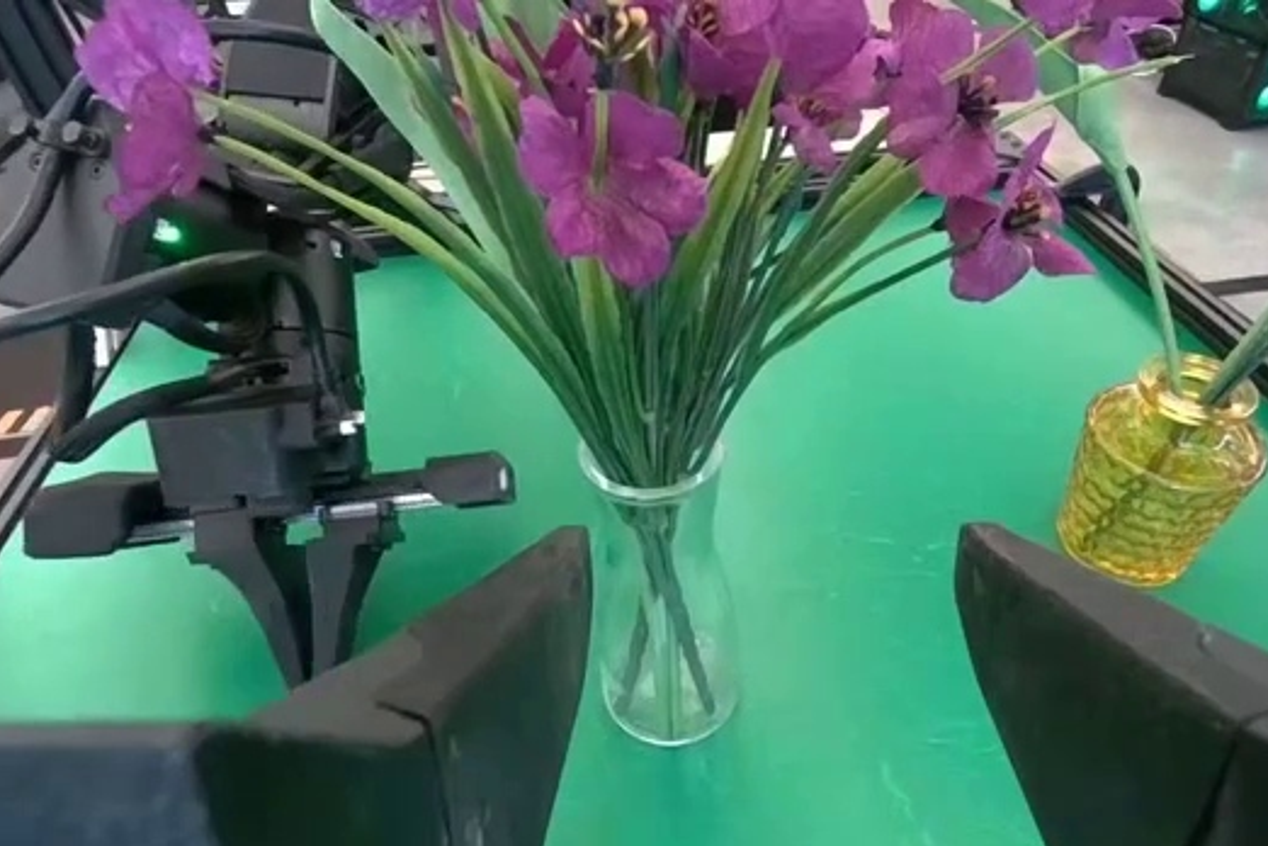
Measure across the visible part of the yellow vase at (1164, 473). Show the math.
True size ≈ 7.1 cm
Edge pixels: (1088, 410), (1223, 521)
Apparent size = sqrt((1223 - 1088)^2 + (521 - 410)^2) = 175 px
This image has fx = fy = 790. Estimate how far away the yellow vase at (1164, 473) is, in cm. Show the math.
Depth = focal length * true size / apparent size = 790 * 7.1 / 175 = 32.1 cm
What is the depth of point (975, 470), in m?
0.434
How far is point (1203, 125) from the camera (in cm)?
283.2
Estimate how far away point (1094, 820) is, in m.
0.076
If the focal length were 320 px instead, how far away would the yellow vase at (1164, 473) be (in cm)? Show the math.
Depth = focal length * true size / apparent size = 320 * 7.1 / 175 = 13.0 cm
